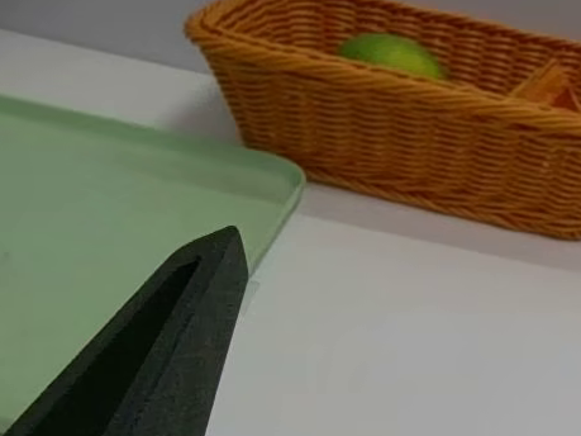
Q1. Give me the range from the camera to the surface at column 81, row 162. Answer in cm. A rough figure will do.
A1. 51 centimetres

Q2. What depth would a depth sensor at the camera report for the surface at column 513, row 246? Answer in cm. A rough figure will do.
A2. 48 centimetres

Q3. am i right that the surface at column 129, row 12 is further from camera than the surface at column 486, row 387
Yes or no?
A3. yes

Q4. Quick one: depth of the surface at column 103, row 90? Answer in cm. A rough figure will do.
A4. 63 centimetres

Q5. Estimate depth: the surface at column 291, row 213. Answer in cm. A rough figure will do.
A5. 49 centimetres

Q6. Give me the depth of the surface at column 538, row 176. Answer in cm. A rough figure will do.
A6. 47 centimetres

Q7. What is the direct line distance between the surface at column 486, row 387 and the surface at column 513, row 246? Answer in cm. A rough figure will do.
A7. 15 centimetres

